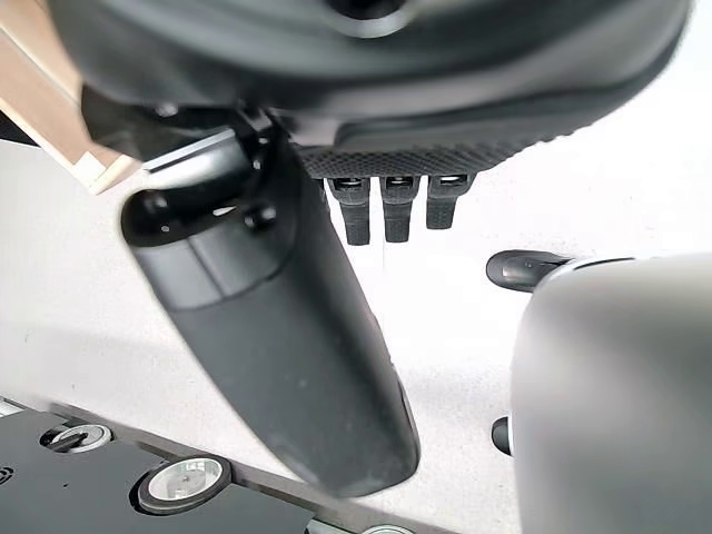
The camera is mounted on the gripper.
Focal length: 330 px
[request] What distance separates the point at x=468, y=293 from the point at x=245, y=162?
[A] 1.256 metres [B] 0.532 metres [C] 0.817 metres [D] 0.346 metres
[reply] B
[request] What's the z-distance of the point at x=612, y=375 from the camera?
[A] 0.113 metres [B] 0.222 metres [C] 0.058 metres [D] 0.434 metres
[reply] A
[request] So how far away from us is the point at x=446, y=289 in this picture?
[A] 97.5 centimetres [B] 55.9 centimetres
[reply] B
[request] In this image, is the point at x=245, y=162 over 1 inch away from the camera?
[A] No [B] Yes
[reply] B
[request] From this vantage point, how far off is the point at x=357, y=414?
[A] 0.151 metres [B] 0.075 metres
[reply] B
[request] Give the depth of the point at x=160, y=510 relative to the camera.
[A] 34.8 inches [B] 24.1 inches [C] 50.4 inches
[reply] B
